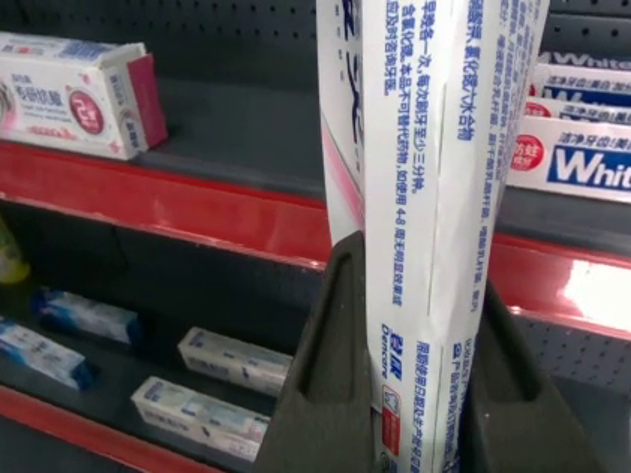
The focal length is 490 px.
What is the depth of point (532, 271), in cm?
25.5
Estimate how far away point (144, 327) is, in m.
0.818
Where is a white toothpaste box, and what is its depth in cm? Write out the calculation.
Location: (56, 92)
Edge pixels: (24, 141), (33, 37)
Size in pixels = √((33 − 24)² + (141 − 37)²) = 104 px
Physical size ≈ 7.6 cm
Depth = focal length × physical size ÷ size in pixels = 490 × 7.6 ÷ 104 = 35.8 cm
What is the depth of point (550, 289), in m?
0.255
